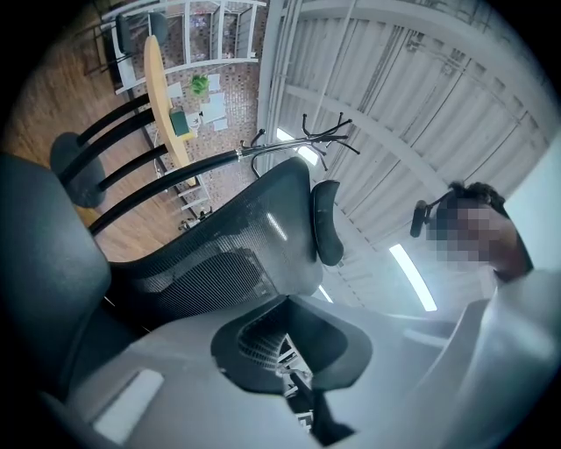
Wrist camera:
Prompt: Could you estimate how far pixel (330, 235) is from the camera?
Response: about 19.2 in

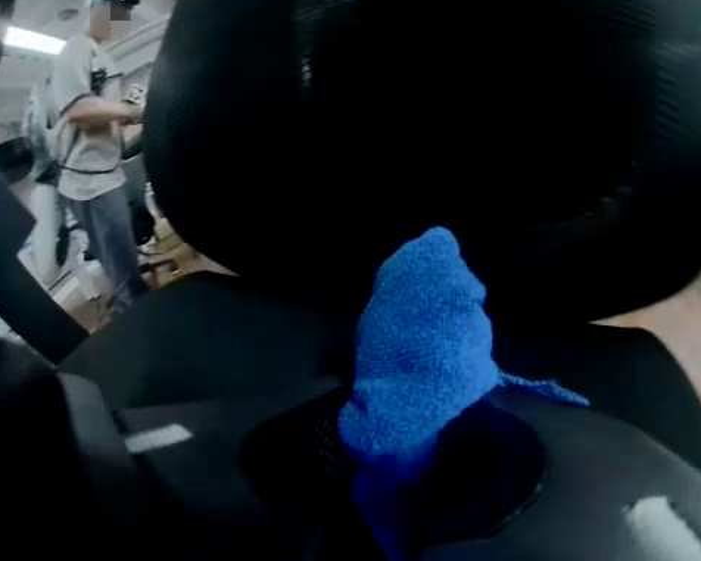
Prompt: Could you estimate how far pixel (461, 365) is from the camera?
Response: about 2.7 in

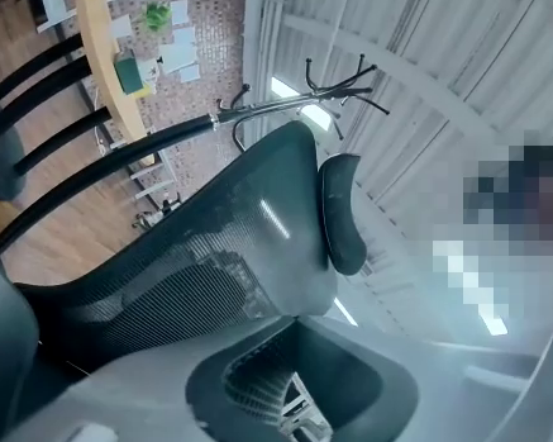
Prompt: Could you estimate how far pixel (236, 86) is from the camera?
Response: about 108.2 in

